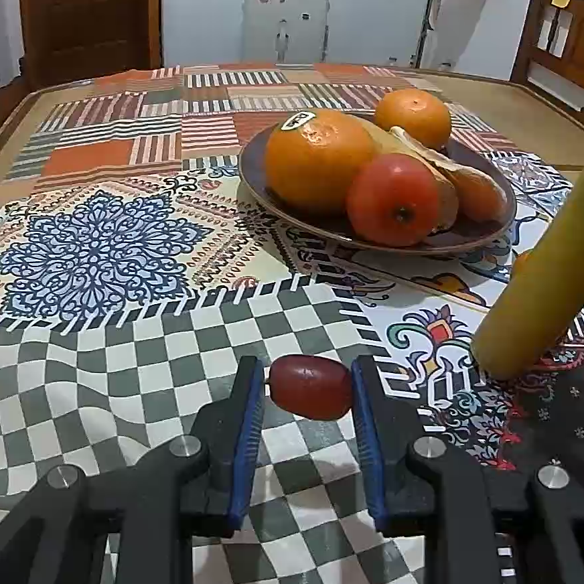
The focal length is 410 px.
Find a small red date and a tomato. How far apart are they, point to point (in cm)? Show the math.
Small red date: at (311, 388), depth ≈ 11.2 cm
Tomato: at (392, 200), depth ≈ 19.1 cm
Offset in the image plane ≈ 7.6 cm
Depth offset = 19.1 - 11.2 = 7.9 cm
Straight-line distance = √(offset in the image plane² + depth offset²) = √(7.6² + 7.9²) = 11.0 cm
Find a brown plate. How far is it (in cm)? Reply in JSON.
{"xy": [492, 230], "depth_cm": 23.1}
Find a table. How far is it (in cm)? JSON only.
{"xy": [482, 100], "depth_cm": 119.5}
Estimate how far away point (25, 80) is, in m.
0.93
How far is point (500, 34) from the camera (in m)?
1.58
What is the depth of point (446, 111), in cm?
30.6
